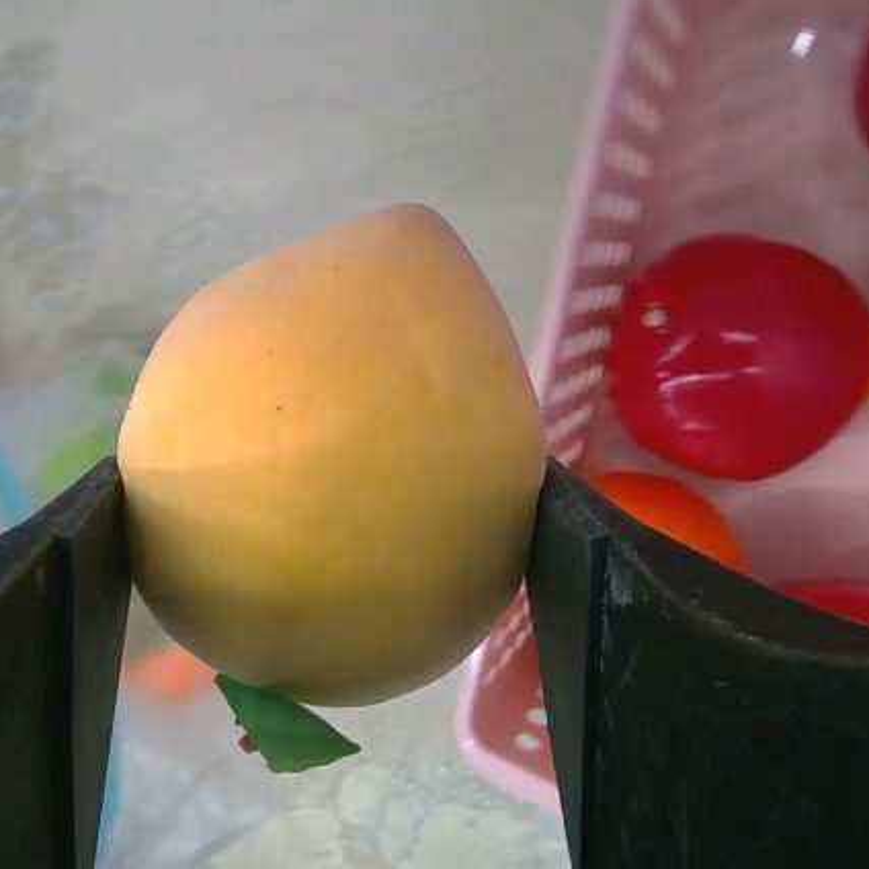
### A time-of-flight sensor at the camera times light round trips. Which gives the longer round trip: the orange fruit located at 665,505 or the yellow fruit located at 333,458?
the orange fruit

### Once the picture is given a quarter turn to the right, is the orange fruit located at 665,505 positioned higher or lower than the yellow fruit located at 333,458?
lower

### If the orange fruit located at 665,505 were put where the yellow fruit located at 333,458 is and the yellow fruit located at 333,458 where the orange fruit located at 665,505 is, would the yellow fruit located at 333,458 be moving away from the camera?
yes

